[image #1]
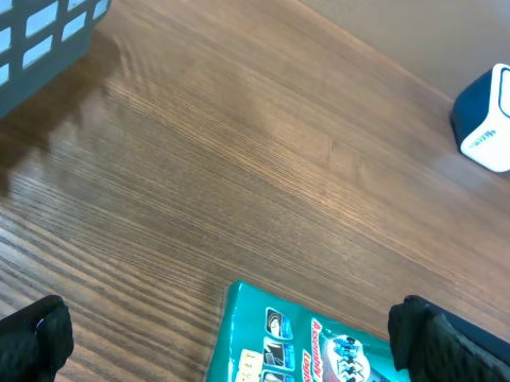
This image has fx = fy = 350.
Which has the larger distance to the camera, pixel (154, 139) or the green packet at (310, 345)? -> Pixel (154, 139).
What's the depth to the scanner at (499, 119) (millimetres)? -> Looks like 456 millimeters.
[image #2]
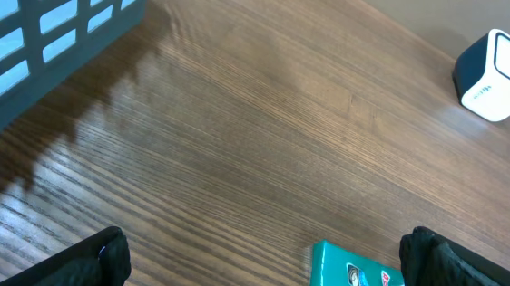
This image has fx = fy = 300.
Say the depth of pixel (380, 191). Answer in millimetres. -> It's about 285 millimeters away.
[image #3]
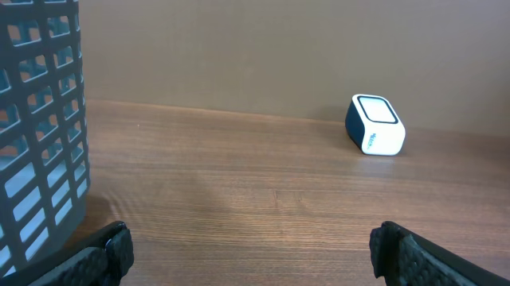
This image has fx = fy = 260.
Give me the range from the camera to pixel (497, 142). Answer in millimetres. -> Around 672 millimeters.
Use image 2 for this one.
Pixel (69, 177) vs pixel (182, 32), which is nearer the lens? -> Pixel (69, 177).
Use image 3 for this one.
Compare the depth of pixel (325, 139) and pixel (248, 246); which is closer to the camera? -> Should be pixel (248, 246).
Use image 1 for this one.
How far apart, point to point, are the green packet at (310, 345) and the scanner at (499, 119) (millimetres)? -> Somewhere around 419 millimeters.
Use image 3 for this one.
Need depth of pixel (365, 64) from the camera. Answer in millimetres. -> Roughly 590 millimeters from the viewpoint.
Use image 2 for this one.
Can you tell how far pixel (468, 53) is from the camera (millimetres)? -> 479 millimeters or so.
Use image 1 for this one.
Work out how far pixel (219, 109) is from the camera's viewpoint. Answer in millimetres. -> I'd estimate 310 millimeters.
